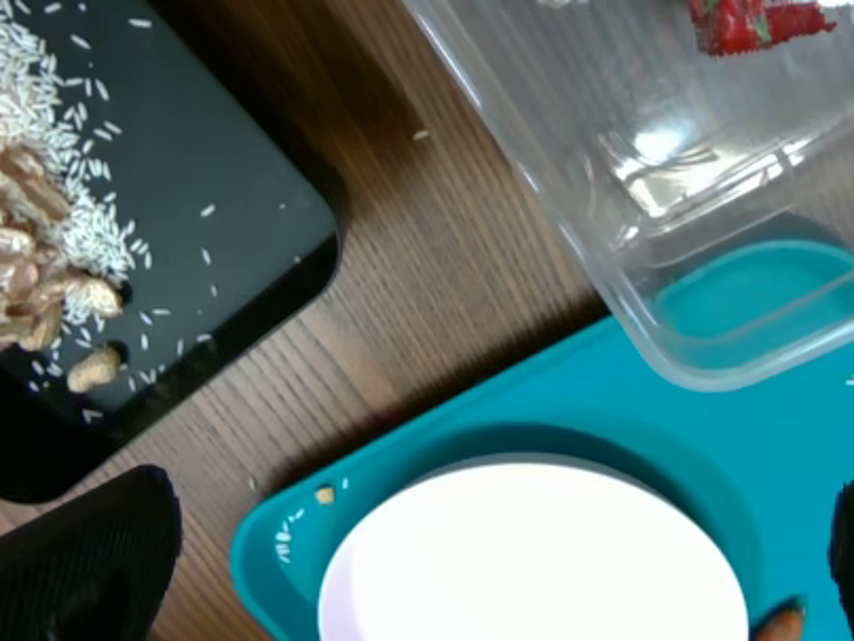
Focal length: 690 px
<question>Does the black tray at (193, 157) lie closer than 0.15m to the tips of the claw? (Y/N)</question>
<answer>N</answer>
